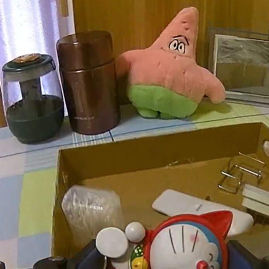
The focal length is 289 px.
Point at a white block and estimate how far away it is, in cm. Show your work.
Location: (265, 199)
Edges: (259, 213), (268, 191)
Size in pixels = sqrt((268 - 259)^2 + (213 - 191)^2) = 24 px
True size ≈ 2.9 cm
Depth = focal length * true size / size in pixels = 289 * 2.9 / 24 = 34.9 cm
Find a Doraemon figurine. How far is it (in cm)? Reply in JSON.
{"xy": [184, 258], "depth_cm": 12.7}
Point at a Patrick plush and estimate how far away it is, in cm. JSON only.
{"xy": [170, 73], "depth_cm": 52.0}
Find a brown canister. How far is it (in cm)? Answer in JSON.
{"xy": [91, 84], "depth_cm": 50.2}
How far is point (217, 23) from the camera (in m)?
0.614
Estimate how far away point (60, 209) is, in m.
0.319
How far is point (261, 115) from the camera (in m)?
0.619
